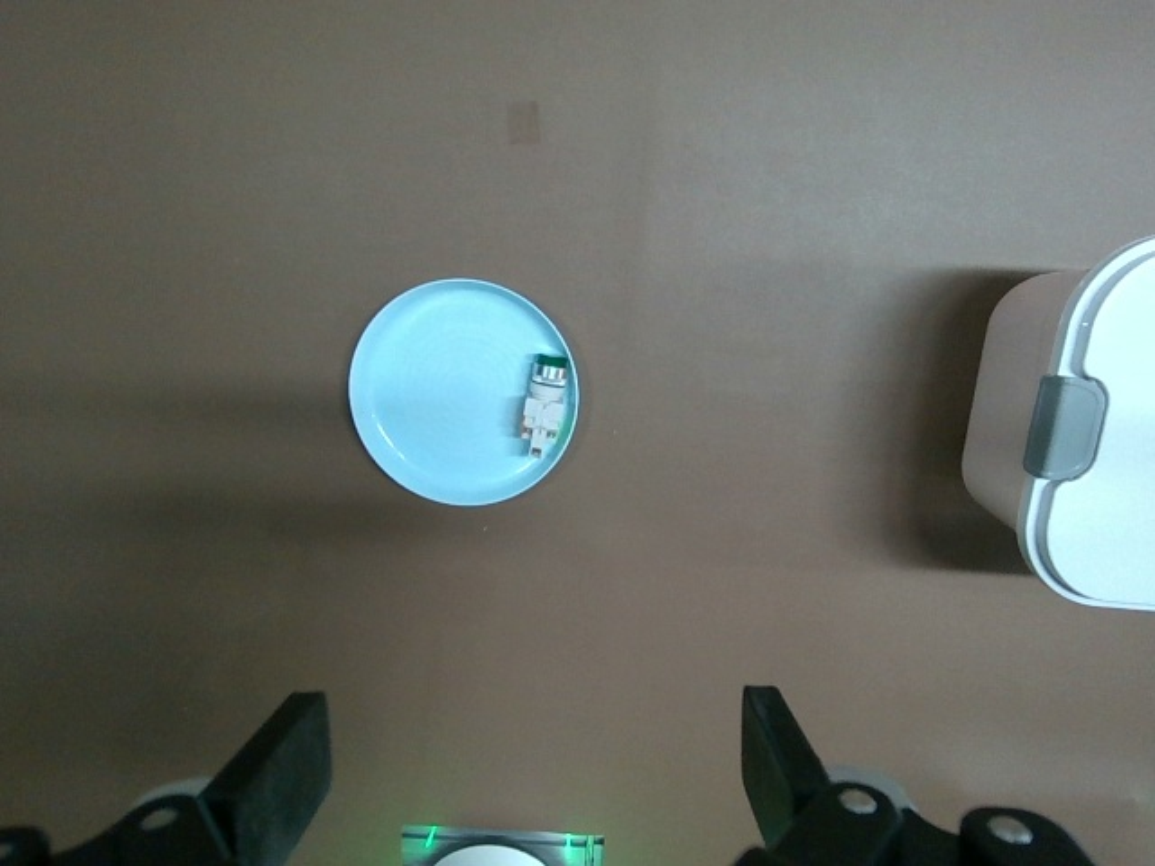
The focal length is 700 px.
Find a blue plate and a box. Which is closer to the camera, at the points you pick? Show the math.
Blue plate: at (466, 390), depth ≈ 57.6 cm
Box: at (1083, 435), depth ≈ 42.6 cm
Compare the depths: 42.6 < 57.6
Closer to the camera: box
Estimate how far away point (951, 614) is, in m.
0.620
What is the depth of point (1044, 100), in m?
0.525
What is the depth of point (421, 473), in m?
0.588
